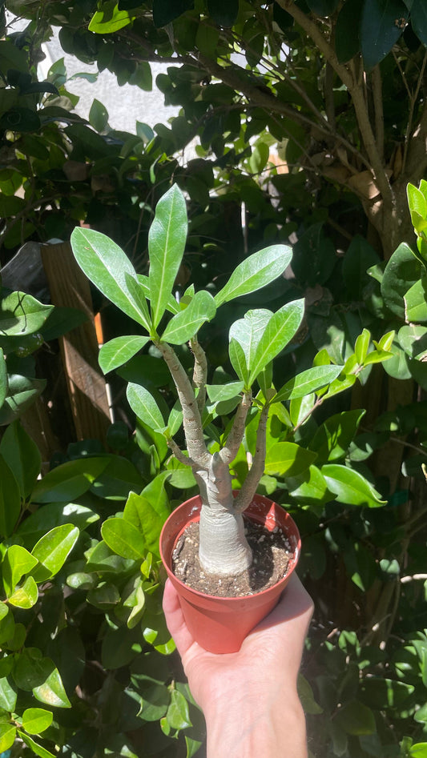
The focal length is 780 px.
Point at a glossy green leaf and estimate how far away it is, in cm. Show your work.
Position in the image: (166, 250)
Edges: (155, 328), (175, 184)
Size in pixels = sqrt((175 - 155)^2 + (328 - 184)^2) = 145 px
Physical size ≈ 9.3 cm
Distance from the camera = focal length * physical size / size in pixels = 780 * 9.3 / 145 = 50.0 cm
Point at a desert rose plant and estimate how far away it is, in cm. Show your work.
Position in the image: (196, 387)
Edges: (158, 205), (251, 560)
Size in pixels = sqrt((251 - 158)^2 + (560 - 205)^2) = 367 px
Physical size ≈ 25.4 cm
Distance from the camera = focal length * physical size / size in pixels = 780 * 25.4 / 367 = 54.0 cm
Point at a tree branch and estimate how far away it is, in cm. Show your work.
Position in the image: (187, 407)
Edges: (166, 343), (204, 467)
Size in pixels = sqrt((204 - 166)^2 + (467 - 343)^2) = 130 px
Physical size ≈ 9.1 cm
Distance from the camera = focal length * physical size / size in pixels = 780 * 9.1 / 130 = 54.6 cm
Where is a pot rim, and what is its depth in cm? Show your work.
Position in the image: (190, 519)
Edges: (159, 547), (300, 550)
Size in pixels = sqrt((300 - 159)^2 + (550 - 547)^2) = 141 px
Physical size ≈ 12.6 cm
Distance from the camera = focal length * physical size / size in pixels = 780 * 12.6 / 141 = 69.7 cm
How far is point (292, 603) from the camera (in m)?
0.677
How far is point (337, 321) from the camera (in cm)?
75.4
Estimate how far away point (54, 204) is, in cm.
93.8
